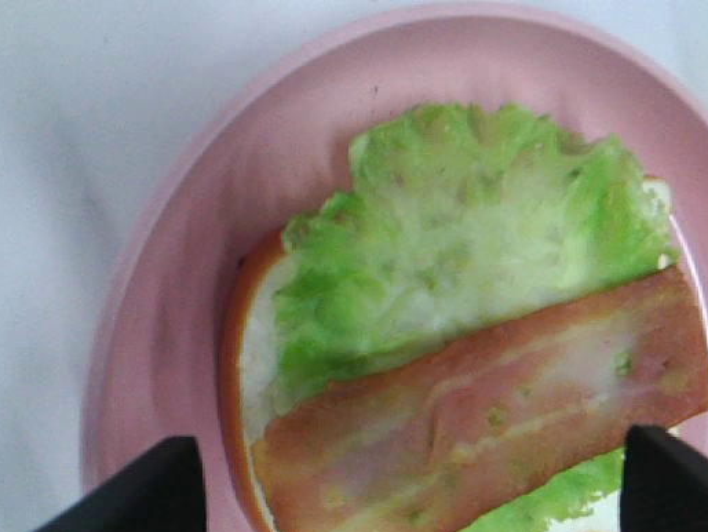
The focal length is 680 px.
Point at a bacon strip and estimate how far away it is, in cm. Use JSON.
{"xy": [386, 462], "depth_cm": 15.7}
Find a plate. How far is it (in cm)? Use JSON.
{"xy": [269, 159], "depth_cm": 16.3}
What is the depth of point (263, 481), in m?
0.149
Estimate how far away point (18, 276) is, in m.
0.155
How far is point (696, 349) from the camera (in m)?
0.193
